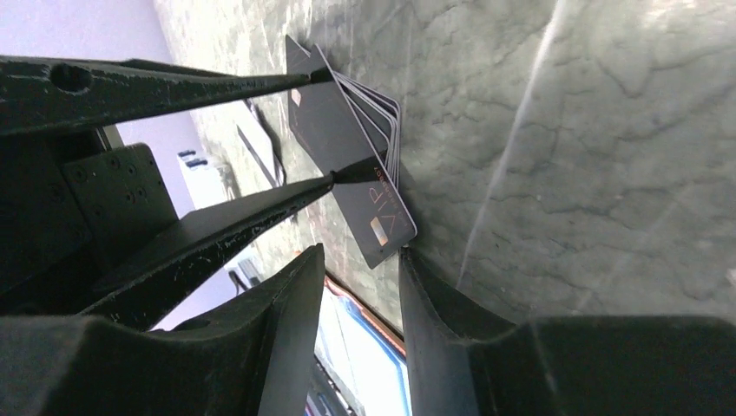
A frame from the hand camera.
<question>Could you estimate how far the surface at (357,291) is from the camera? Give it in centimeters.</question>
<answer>About 22 centimetres</answer>
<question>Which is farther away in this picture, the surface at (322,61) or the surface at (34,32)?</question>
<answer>The surface at (34,32)</answer>
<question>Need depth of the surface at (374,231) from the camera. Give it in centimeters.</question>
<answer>About 16 centimetres</answer>
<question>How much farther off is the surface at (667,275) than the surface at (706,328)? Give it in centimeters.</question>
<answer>About 4 centimetres</answer>
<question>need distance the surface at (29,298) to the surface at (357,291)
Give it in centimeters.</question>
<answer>About 14 centimetres</answer>
